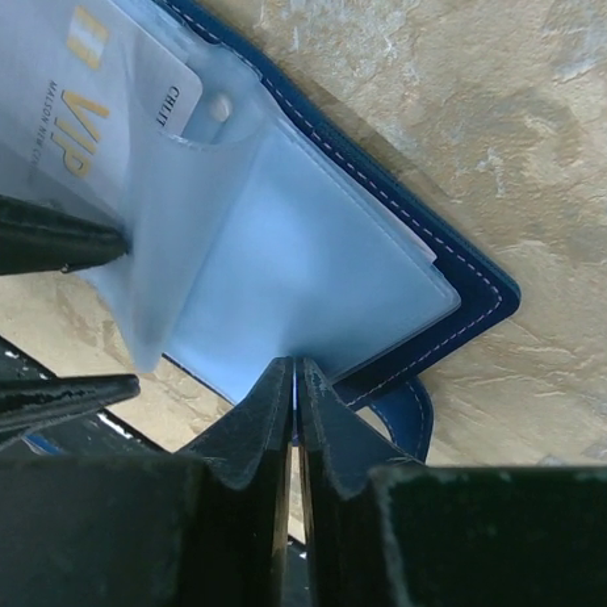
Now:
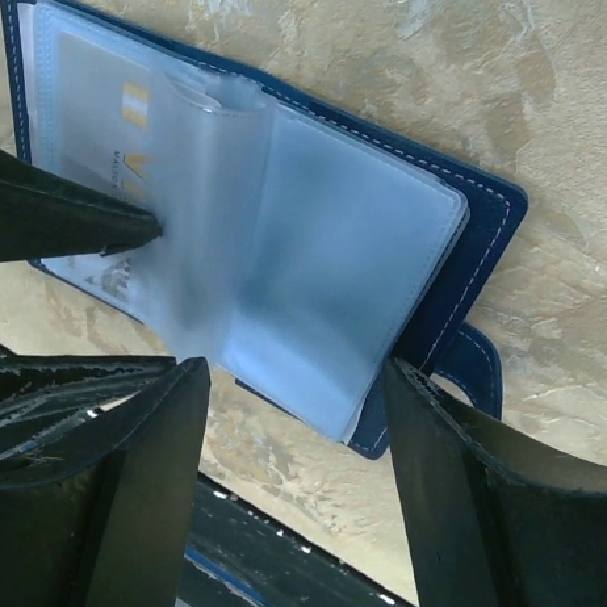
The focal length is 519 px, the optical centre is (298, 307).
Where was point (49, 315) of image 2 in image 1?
[60, 321]
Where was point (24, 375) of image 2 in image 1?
moved
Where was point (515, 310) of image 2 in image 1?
out of view
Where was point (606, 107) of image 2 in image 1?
out of view
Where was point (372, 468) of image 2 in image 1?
hidden
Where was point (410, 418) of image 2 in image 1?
on the gripper
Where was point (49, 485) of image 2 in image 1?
on the gripper
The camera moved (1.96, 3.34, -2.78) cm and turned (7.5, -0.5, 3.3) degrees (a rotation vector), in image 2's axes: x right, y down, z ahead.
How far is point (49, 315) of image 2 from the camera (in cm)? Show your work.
Match in image 1: (60, 321)
Lens distortion: small
With the camera's turn undone = (60, 321) rotated by (-7.5, 0.5, -3.3) degrees = (65, 403)
Disparity in y = 403 - 315 = 88 px
Pixels from centre = 403 - 307 = 96 px
Depth = (focal length * move down - pixels from centre * move ahead) / disparity = (519 * 3.34 - 96 * (-2.78)) / 88 = (1733.46 - (-266.88)) / 88 = 2000.34 / 88 = 22.7 cm
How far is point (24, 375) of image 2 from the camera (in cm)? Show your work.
Match in image 1: it moved, so can't triangulate
Depth by eye: about 11.2 cm
